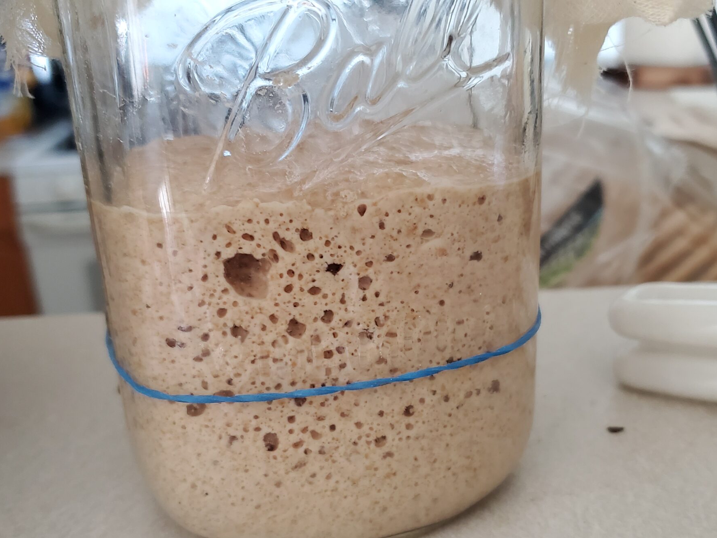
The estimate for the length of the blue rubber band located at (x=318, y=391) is 3.2in.
